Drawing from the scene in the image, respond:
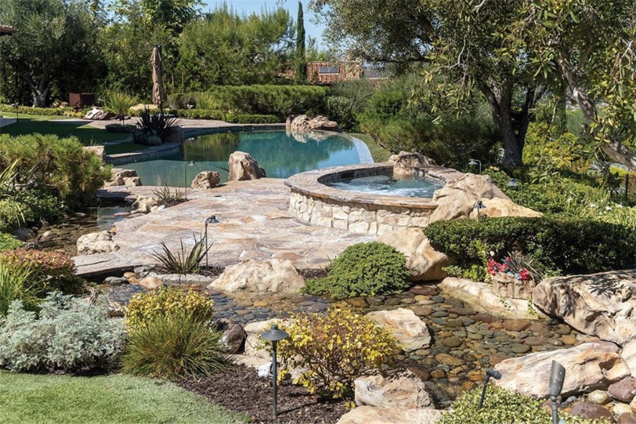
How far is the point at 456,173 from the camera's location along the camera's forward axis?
15820 millimetres

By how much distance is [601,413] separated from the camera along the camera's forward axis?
5.38 metres

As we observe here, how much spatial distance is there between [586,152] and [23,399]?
18.7ft

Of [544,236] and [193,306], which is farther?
[544,236]

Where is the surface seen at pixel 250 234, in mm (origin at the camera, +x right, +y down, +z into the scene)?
(-1229, 413, 11578)

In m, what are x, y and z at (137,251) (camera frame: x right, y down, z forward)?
(-2.99, 0.65, 10.43)

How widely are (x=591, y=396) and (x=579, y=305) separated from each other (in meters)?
1.95

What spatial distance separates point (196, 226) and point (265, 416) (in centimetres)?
739

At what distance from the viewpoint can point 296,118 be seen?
117 feet

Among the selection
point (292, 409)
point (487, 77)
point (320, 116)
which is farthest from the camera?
point (320, 116)

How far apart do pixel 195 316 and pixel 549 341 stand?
13.2 feet

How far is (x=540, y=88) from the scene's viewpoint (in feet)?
60.8

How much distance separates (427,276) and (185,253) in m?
3.82

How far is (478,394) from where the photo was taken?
464 cm

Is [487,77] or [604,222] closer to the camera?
[604,222]

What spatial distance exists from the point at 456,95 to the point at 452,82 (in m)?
0.54

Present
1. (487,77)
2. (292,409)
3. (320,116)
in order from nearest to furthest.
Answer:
(292,409) < (487,77) < (320,116)

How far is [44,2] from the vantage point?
37500mm

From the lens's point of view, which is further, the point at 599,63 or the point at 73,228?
the point at 73,228

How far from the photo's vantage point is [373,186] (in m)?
15.4

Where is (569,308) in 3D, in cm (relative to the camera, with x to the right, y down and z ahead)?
(302, 116, 759)

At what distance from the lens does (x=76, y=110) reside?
35844 mm

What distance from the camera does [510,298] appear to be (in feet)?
27.6
